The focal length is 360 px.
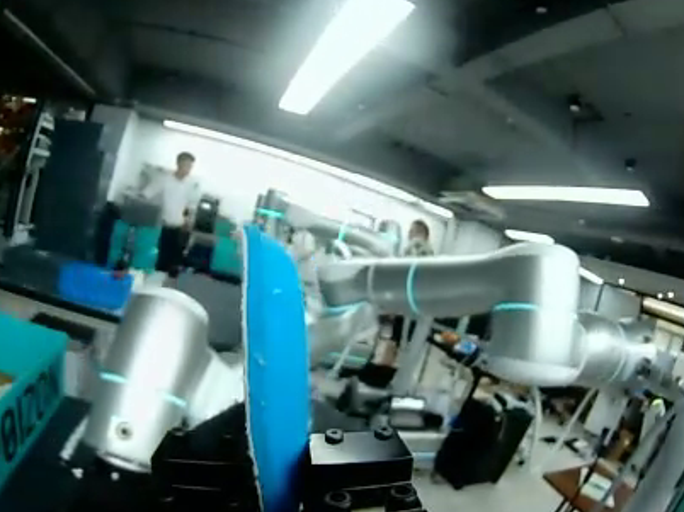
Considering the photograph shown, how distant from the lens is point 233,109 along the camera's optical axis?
4.325 m

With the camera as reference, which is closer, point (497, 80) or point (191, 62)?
point (497, 80)

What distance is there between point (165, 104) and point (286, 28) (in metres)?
2.300

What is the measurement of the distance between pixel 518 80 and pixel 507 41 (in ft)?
3.096

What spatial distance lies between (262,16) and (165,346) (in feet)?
10.291

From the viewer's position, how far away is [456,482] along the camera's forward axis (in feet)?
6.023

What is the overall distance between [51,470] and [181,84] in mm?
4853

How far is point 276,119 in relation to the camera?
449.1cm

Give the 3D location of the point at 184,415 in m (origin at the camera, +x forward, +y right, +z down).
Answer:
(0.326, -0.161, 0.170)

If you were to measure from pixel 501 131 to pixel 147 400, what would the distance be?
13.204ft

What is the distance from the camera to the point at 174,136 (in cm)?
421.3

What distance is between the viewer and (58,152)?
4.397ft

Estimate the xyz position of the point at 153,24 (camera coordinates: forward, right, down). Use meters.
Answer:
(2.790, -1.814, -2.458)

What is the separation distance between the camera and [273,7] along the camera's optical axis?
7.904 feet

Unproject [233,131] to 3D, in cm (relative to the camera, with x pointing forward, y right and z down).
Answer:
(432.7, -135.1, -162.9)

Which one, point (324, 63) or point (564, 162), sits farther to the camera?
point (564, 162)

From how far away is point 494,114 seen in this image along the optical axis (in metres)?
3.178

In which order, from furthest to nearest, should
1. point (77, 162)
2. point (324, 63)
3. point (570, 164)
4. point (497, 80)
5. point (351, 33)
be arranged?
1. point (570, 164)
2. point (497, 80)
3. point (324, 63)
4. point (351, 33)
5. point (77, 162)

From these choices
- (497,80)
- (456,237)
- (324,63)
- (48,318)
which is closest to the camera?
(48,318)

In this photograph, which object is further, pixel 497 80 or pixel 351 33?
pixel 497 80

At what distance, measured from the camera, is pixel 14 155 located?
2556mm

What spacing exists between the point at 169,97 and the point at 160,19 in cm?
147.7

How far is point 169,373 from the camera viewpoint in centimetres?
30.9
